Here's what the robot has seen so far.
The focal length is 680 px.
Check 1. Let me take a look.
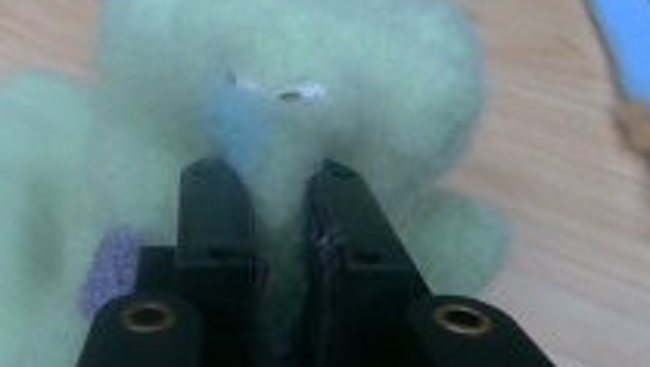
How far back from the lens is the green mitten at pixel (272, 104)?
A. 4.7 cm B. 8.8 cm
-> B. 8.8 cm
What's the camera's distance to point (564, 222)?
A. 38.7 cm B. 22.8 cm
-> B. 22.8 cm
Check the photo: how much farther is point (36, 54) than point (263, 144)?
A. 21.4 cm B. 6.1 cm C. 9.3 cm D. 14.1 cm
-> D. 14.1 cm
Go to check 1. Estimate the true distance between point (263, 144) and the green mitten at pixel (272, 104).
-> 0.5 cm
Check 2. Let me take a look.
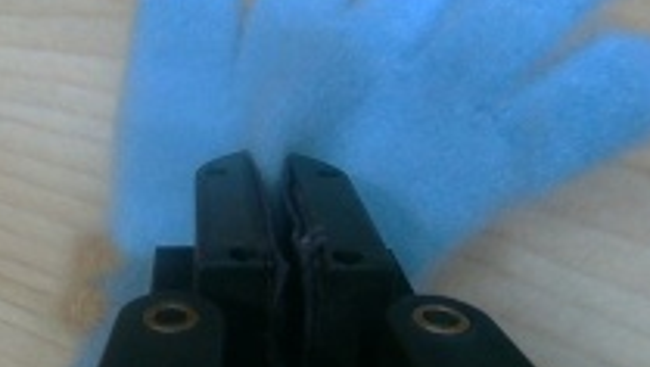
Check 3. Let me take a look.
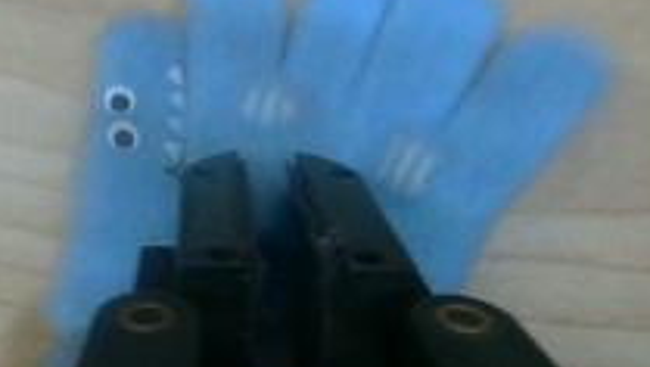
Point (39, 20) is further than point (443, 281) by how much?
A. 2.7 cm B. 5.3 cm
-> A. 2.7 cm
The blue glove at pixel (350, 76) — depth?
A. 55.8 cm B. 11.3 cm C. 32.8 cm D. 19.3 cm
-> B. 11.3 cm
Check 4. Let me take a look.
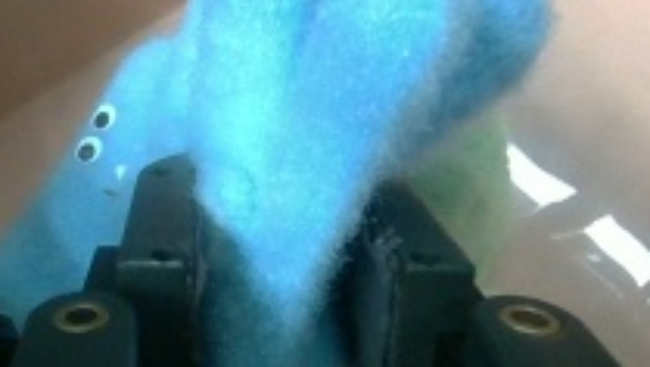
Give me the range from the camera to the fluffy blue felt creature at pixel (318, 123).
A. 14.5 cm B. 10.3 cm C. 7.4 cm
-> C. 7.4 cm
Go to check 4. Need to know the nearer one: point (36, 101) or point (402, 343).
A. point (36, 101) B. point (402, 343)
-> B. point (402, 343)
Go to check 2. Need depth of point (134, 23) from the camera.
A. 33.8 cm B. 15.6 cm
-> B. 15.6 cm
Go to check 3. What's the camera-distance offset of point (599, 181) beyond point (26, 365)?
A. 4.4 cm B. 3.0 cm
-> B. 3.0 cm
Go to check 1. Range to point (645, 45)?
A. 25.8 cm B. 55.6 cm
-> A. 25.8 cm
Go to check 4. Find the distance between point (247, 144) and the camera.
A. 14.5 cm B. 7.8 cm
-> B. 7.8 cm
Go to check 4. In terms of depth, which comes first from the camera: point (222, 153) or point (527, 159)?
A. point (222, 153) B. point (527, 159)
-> A. point (222, 153)
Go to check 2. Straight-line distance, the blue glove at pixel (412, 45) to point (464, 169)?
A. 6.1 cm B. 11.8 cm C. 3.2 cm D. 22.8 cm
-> C. 3.2 cm
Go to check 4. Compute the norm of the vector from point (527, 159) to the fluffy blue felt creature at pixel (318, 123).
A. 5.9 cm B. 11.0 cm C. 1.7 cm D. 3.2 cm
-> B. 11.0 cm
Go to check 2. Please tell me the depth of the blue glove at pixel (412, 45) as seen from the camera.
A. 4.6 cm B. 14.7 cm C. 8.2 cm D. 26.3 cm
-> B. 14.7 cm
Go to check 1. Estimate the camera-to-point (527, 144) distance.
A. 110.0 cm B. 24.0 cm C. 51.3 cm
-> B. 24.0 cm
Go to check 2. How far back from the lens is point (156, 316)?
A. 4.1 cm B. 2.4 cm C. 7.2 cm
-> C. 7.2 cm
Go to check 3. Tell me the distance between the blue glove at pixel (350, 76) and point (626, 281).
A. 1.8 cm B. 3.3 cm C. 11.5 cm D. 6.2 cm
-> D. 6.2 cm
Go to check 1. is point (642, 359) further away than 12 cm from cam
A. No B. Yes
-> B. Yes
